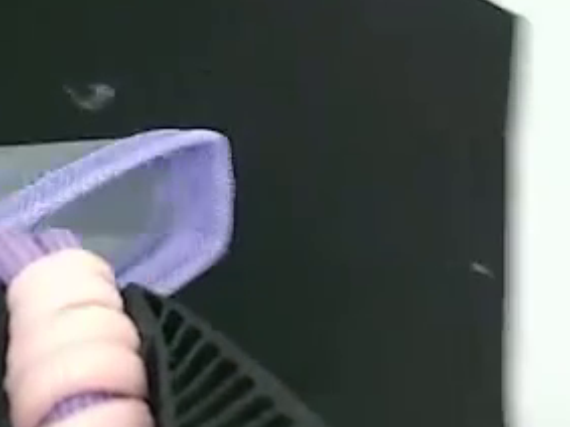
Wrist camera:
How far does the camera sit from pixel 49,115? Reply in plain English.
It's about 38.8cm away.
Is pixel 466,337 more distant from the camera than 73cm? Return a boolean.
false
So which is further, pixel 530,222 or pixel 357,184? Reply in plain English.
My answer is pixel 530,222.
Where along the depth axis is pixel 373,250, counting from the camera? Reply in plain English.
48.9cm or so.
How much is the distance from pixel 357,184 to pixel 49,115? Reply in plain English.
17.5cm
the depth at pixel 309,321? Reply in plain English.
Roughly 45.4cm from the viewpoint.
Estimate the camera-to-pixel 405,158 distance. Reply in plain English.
Roughly 51.8cm.
